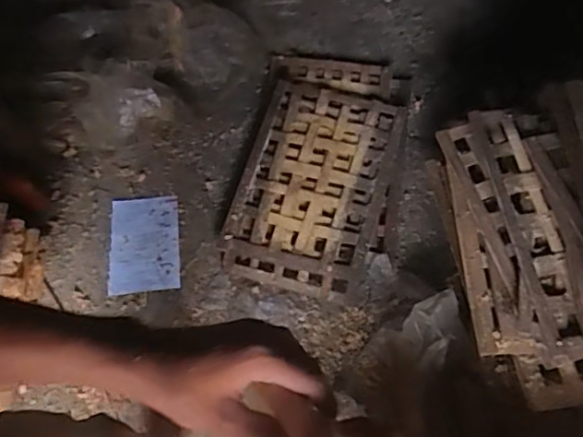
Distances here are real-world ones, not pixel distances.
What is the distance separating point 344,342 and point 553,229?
0.523 meters

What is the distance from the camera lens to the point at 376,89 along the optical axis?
5.279 feet

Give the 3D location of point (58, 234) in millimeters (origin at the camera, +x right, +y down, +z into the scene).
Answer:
(-589, 41, 1441)

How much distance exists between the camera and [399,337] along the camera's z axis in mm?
1282

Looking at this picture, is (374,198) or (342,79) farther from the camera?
(342,79)

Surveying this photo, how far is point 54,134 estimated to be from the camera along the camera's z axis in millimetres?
1508

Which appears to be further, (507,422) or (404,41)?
(404,41)

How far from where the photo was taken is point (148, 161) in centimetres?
154.1

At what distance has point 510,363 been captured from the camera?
3.733ft

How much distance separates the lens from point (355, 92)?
1.597 meters

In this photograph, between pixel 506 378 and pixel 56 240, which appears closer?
pixel 506 378

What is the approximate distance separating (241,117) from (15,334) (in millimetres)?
1280

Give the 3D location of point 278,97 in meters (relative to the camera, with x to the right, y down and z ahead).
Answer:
(-0.037, -0.336, 1.579)

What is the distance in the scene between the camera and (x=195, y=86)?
1614 millimetres

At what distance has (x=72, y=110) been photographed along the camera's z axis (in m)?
1.508

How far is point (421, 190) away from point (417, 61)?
1.459 feet

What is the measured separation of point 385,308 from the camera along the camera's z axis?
4.511 feet

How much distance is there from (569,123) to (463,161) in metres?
0.241

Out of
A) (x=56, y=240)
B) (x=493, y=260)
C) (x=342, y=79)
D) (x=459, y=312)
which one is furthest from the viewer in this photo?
(x=342, y=79)

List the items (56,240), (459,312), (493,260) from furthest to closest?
(56,240) > (459,312) > (493,260)

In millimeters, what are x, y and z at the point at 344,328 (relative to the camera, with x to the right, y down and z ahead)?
(126, 261, 1350)

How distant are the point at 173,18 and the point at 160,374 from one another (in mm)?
1498

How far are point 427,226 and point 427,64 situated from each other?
54.3 cm
